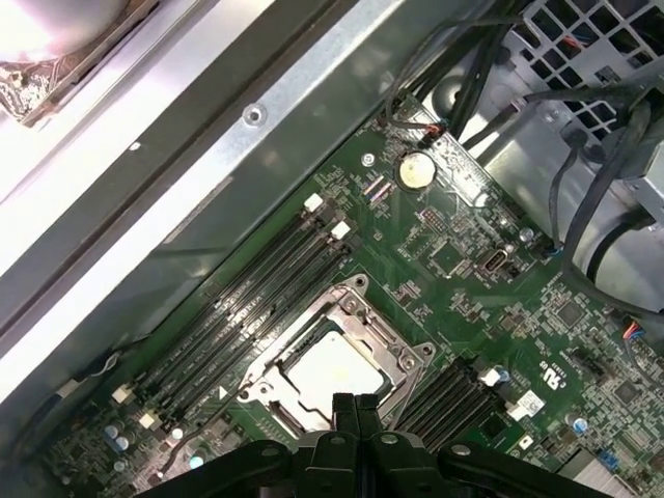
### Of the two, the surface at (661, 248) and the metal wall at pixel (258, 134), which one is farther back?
surface at (661, 248)

